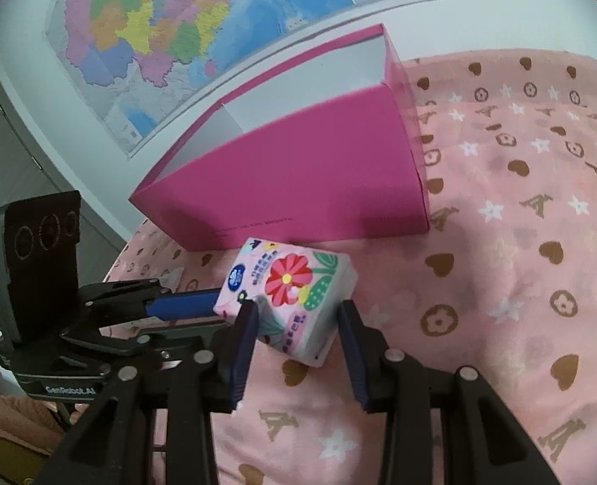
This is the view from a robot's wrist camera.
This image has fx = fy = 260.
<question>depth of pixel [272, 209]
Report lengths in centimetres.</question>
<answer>~19.0 cm</answer>
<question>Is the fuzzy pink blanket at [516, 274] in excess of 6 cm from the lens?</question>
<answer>yes</answer>
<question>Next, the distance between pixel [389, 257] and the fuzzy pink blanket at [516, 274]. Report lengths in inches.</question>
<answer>~3.4 in</answer>
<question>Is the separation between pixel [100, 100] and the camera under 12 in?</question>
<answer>no</answer>
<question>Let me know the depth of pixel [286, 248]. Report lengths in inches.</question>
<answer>~5.3 in</answer>
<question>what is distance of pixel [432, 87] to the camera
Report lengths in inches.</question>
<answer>~10.2 in</answer>
